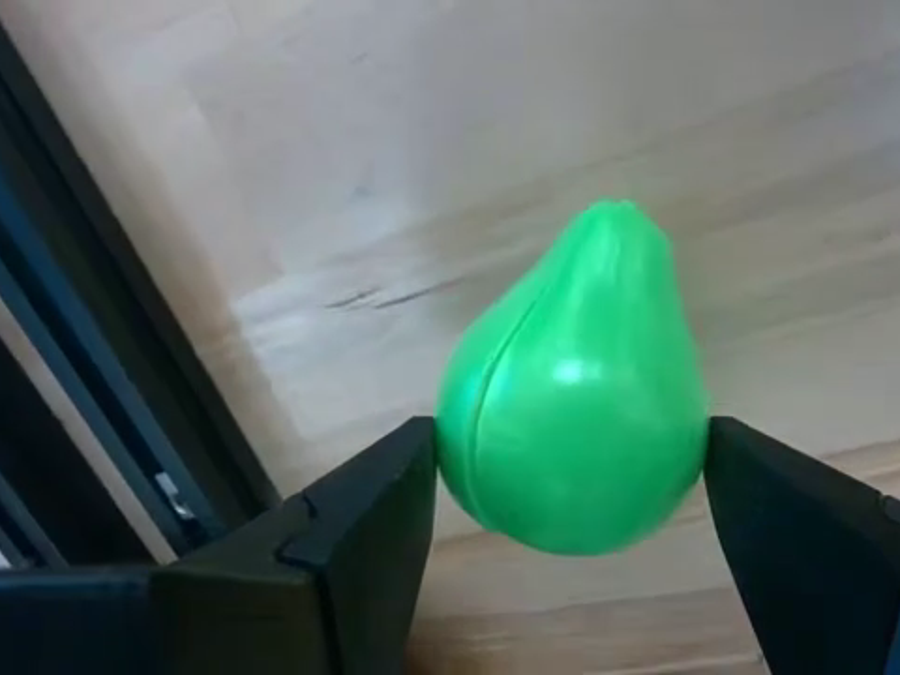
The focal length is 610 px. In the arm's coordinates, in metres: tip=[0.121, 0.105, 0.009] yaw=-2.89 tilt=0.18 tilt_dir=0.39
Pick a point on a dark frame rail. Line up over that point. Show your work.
Dark frame rail: at (55, 357)
Going straight down, the gripper lands at: (584, 449)
Error right in the picture: about -0.120 m
Error up in the picture: about 0.006 m
Picture right, in the arm's axes = (cos(yaw), sin(yaw)) = (cos(-2.89), sin(-2.89)) = (-0.969, -0.249)
Picture up, in the arm's axes = (-sin(yaw), cos(yaw)) = (0.249, -0.969)
Move = error right * picture right + error up * picture up = -0.120 * (-0.969, -0.249) + 0.006 * (0.249, -0.969) = (0.118, 0.024) m
Target = tip + move = (0.121, 0.105) + (0.118, 0.024) = (0.239, 0.129) m
Length of the move = sqrt(0.118^2 + 0.024^2) = 0.120 m
Already lined up (within 0.02 m)? 0.120 >= 0.02, so no
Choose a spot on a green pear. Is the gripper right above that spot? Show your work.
Green pear: at (574, 383)
Going straight down, the gripper lands at: (584, 449)
Error right in the picture: about 0.000 m
Error up in the picture: about 0.019 m
Picture right, in the arm's axes = (cos(yaw), sin(yaw)) = (cos(-2.89), sin(-2.89)) = (-0.969, -0.249)
Picture up, in the arm's axes = (-sin(yaw), cos(yaw)) = (0.249, -0.969)
Move = error right * picture right + error up * picture up = 0.000 * (-0.969, -0.249) + 0.019 * (0.249, -0.969) = (0.005, -0.018) m
Target = tip + move = (0.121, 0.105) + (0.005, -0.018) = (0.126, 0.087) m
Length of the move = sqrt(0.005^2 + (-0.018)^2) = 0.019 m
Lined up (within 0.02 m)? 0.019 < 0.02, so yes
